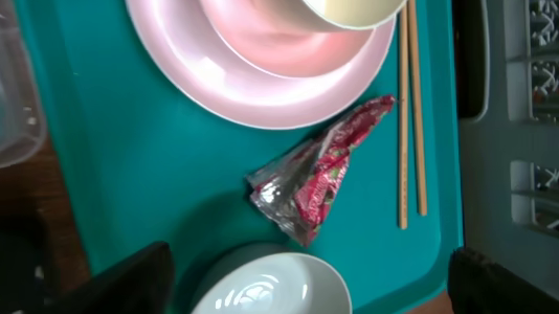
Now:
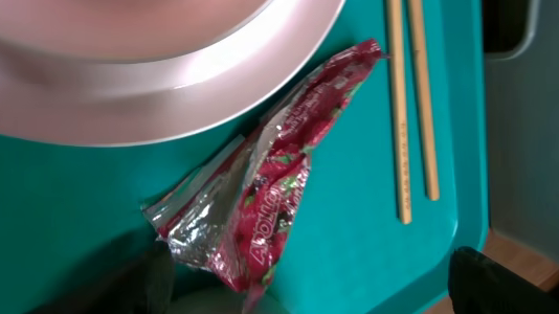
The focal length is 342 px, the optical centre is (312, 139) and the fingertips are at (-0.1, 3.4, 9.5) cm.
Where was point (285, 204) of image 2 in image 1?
[330, 186]
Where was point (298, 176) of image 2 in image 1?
[341, 170]
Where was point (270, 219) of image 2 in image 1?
[321, 193]
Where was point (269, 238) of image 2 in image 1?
[319, 205]
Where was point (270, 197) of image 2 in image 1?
[322, 180]
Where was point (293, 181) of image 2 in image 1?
[337, 173]
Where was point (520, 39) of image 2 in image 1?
[480, 110]
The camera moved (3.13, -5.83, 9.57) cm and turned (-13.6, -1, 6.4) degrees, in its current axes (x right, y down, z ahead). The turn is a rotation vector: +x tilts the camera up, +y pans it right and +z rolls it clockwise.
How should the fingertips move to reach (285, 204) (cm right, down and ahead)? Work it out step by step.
Match in image 1: (330, 186)
Lens distortion: small
Without the rotation = (330, 186) rotated by (13.6, 1, -6.4) degrees = (337, 102)
Disparity in y = 102 - 204 = -102 px
Pixels from centre = 102 - 139 = -37 px
Depth = (focal length * move down - pixels from centre * move ahead) / disparity = (342 * (-5.83) - (-37) * 9.57) / (-102) = (-1993.86 - (-354.09)) / (-102) = -1639.77 / (-102) = 16.1 cm
Right of the camera = (x - centre x) * depth / focal length = (285 - 312) * 16.1 / 342 = -1.3 cm
Down from the camera = (y - centre y) * depth / focal length = (204 - 139) * 16.1 / 342 = 3.1 cm
From the fingertips = (right, down, depth) - fingertips = (-1.3, 3.1, 16.1) - (-0.1, 3.4, 9.5) = (-1.2, -0.3, 6.6) cm
Is that point where the fingertips would close? no
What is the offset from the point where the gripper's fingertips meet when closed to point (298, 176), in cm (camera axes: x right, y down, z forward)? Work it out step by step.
Match in image 1: (341, 170)
Lens distortion: small
Without the rotation = (341, 170) rotated by (13.6, 1, -6.4) degrees = (346, 85)
Disparity in y = 85 - 176 = -91 px
Pixels from centre = 85 - 139 = -54 px
Depth = (focal length * move down - pixels from centre * move ahead) / disparity = (342 * (-5.83) - (-54) * 9.57) / (-91) = (-1993.86 - (-516.78)) / (-91) = -1477.08 / (-91) = 16.2 cm
Right of the camera = (x - centre x) * depth / focal length = (298 - 312) * 16.2 / 342 = -0.7 cm
Down from the camera = (y - centre y) * depth / focal length = (176 - 139) * 16.2 / 342 = 1.8 cm
From the fingertips = (right, down, depth) - fingertips = (-0.7, 1.8, 16.2) - (-0.1, 3.4, 9.5) = (-0.6, -1.6, 6.7) cm
Is that point where the fingertips would close? no
